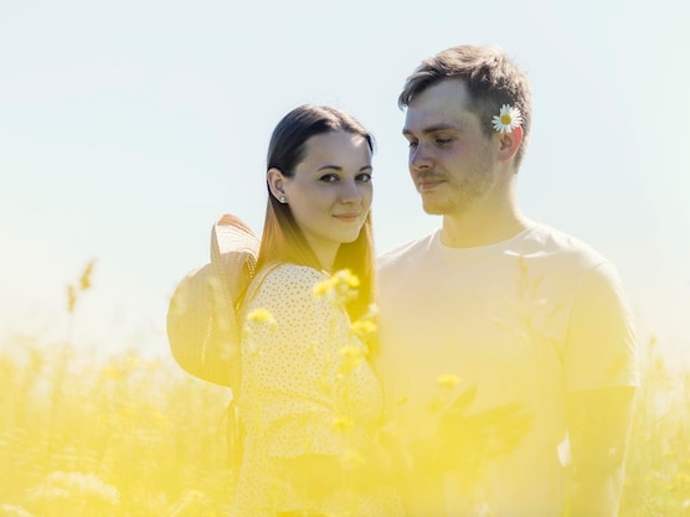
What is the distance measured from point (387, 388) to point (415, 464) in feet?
2.51

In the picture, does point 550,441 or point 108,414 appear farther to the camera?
point 108,414

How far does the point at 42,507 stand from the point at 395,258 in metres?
1.77

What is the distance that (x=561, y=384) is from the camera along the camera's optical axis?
11.4 feet

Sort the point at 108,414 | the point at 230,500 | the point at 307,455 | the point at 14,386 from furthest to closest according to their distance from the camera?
1. the point at 14,386
2. the point at 108,414
3. the point at 230,500
4. the point at 307,455

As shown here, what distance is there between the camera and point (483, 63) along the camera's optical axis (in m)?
3.96

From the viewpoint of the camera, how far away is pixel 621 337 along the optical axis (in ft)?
11.1

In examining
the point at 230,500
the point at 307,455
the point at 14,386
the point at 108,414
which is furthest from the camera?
the point at 14,386

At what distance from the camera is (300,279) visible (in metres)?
3.24

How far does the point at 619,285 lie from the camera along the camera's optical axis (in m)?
3.52

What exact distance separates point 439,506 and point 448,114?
1.56 m

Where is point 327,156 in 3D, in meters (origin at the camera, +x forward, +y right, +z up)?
(3.51, -0.07, 0.38)

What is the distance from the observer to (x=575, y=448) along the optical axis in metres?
3.36

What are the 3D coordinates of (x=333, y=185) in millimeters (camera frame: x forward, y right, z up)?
(3496, -44, 273)

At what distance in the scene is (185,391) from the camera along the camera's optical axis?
5.64 metres

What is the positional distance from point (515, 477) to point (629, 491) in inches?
56.8

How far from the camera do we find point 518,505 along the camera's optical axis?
345 cm

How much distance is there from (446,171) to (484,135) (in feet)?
0.82

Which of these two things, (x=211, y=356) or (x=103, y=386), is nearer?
(x=211, y=356)

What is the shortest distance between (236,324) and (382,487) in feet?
2.48

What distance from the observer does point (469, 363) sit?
3.59 m

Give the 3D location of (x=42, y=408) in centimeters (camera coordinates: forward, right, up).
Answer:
(540, -174, -86)
